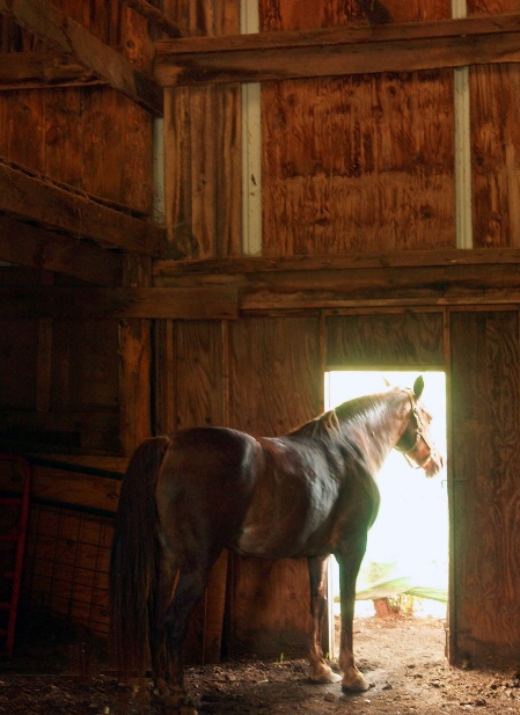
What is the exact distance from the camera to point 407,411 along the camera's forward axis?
245 inches

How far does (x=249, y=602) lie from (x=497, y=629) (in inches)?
68.2

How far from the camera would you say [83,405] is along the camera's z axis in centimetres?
649

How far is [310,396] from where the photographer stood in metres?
6.17

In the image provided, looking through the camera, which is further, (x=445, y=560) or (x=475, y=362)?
(x=445, y=560)

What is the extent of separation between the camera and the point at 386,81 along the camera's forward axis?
240 inches

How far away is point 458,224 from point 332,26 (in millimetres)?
1745

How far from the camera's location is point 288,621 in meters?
6.11

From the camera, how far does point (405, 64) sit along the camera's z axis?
6013mm

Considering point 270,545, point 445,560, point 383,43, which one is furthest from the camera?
point 445,560

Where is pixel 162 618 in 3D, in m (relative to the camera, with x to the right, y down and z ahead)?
(-0.53, 1.43, 4.71)

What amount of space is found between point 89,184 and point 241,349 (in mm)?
1748

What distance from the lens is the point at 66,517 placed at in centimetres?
628

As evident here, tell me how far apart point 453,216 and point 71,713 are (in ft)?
13.1

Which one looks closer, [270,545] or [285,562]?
[270,545]

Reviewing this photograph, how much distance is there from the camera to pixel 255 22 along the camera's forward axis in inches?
249

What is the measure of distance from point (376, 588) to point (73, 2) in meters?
5.76

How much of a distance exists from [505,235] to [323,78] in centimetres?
176

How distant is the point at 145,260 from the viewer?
6.31 meters

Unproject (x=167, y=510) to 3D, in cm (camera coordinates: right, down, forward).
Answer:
(-51, 83, 467)

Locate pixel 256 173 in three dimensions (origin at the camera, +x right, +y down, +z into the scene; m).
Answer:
(-0.03, -1.38, 6.30)

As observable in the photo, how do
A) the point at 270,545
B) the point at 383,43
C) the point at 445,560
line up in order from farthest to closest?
the point at 445,560 → the point at 383,43 → the point at 270,545
